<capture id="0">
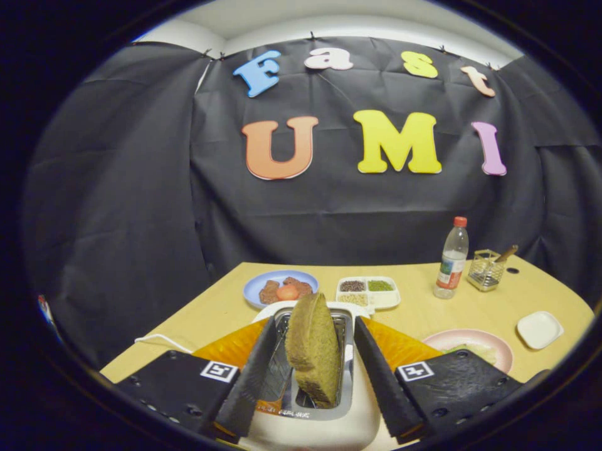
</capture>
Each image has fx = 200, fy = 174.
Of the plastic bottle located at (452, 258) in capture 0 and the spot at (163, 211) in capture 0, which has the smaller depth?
plastic bottle located at (452, 258) in capture 0

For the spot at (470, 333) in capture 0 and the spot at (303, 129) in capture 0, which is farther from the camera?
spot at (303, 129) in capture 0

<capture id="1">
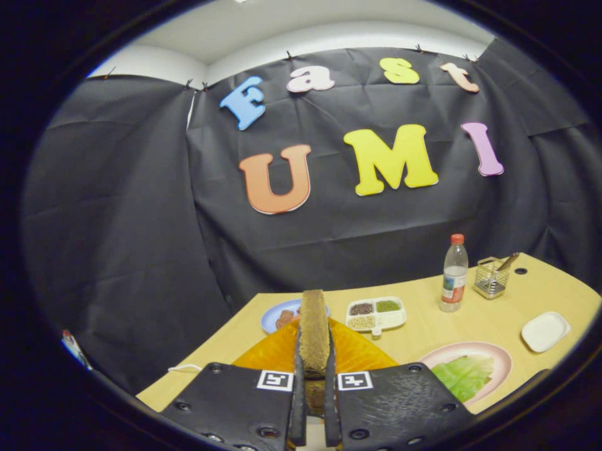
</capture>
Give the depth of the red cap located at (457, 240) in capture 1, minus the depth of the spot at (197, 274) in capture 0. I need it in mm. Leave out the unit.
-409

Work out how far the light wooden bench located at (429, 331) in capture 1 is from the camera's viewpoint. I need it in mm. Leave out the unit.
337

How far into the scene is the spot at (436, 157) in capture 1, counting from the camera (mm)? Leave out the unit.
675

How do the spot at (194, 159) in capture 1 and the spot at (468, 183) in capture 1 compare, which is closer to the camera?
spot at (468, 183) in capture 1

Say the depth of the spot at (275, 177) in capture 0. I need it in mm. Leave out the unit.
788

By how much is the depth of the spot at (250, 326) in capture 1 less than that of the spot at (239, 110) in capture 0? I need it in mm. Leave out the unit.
197

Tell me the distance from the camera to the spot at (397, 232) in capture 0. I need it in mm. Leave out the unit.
747

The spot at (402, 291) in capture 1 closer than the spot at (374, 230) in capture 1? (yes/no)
Yes.

